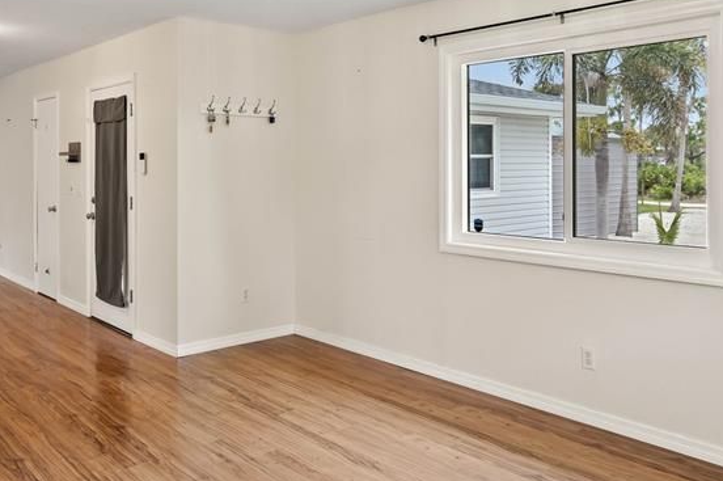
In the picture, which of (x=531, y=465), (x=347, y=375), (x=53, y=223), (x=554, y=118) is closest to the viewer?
(x=531, y=465)

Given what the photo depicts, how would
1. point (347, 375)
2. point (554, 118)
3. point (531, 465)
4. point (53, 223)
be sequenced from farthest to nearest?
point (53, 223), point (347, 375), point (554, 118), point (531, 465)

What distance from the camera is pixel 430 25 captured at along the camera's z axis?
435 cm

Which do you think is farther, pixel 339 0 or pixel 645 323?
pixel 339 0

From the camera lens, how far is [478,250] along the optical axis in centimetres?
421

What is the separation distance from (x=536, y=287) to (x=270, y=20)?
2.73m

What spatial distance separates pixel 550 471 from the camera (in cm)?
320

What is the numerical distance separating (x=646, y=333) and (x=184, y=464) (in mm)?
2357

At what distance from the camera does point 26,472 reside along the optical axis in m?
3.17

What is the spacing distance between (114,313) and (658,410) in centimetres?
437

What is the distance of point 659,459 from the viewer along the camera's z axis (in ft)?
10.9

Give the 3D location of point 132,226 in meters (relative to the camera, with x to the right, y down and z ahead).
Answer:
(-1.85, -0.13, 5.41)

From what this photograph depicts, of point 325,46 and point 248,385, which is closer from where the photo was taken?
point 248,385

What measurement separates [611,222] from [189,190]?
2933mm

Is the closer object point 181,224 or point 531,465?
point 531,465

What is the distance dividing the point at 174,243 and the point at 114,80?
5.52ft

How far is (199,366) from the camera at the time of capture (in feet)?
15.6

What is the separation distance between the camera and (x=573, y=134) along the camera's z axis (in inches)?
149

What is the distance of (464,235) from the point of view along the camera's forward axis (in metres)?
4.38

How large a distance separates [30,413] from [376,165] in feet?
8.81

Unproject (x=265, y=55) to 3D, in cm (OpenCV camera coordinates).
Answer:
(-78, -150, 529)

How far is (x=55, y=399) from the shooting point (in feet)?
13.6

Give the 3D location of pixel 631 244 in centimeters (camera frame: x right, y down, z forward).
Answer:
(143, 1, 357)
